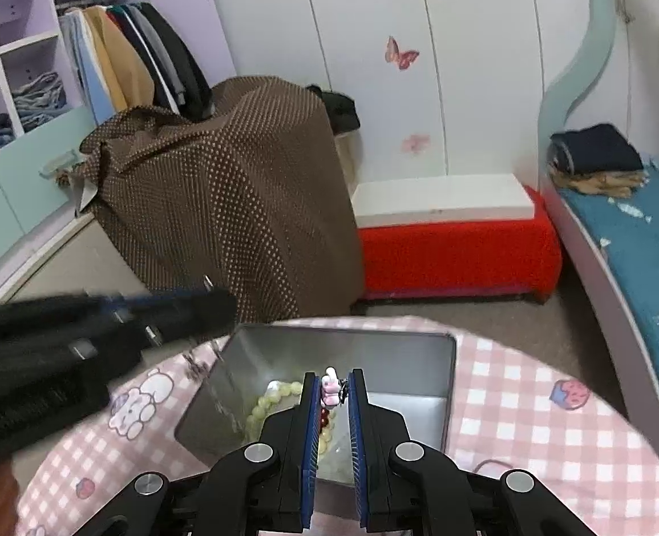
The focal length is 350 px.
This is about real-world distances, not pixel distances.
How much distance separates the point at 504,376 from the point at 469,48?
124.4 cm

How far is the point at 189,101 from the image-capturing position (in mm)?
1130

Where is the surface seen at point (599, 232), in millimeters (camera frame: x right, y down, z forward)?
(754, -121, 773)

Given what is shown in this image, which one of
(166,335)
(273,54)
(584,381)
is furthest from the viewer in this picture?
(273,54)

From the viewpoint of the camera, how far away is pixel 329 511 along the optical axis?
171mm

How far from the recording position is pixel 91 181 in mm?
750

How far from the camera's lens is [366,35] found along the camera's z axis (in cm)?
108.9

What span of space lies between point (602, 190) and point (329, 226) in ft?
2.986

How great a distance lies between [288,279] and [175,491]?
2.304 feet

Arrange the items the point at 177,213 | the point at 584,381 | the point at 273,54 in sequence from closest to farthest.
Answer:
the point at 177,213, the point at 584,381, the point at 273,54

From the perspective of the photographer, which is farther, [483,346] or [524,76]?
[524,76]

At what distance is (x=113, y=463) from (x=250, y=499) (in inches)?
10.56

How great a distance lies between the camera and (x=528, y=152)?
3.911ft

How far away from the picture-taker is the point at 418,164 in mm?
1352

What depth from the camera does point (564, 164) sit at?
37.43 inches

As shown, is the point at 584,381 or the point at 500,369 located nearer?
the point at 500,369

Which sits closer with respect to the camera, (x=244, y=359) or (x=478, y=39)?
(x=244, y=359)

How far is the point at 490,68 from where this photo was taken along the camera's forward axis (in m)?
1.046

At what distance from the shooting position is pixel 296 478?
0.071 meters

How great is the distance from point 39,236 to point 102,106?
42.2 cm

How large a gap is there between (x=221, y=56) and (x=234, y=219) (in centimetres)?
91.0

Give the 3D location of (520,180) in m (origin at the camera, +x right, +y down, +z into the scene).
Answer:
(0.778, -0.376, 1.269)

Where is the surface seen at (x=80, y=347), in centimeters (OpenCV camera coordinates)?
(-6.5, 1.9, 7.4)
